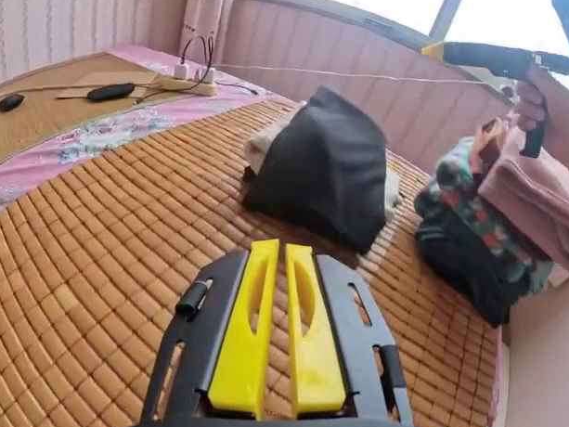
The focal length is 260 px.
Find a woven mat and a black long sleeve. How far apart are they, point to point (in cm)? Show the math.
Woven mat: pixel (67, 270), depth ~ 29.9 cm
Black long sleeve: pixel (322, 168), depth ~ 39.6 cm
Difference in the image plane ~ 40.4 cm
Depth difference = 39.6 - 29.9 = 9.7 cm
Straight-line distance = sqrt(difference in the image plane**2 + depth difference**2) = sqrt(40.4**2 + 9.7**2) = 41.5 cm
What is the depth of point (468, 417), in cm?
27.8
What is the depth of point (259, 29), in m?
1.24
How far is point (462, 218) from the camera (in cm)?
41.3
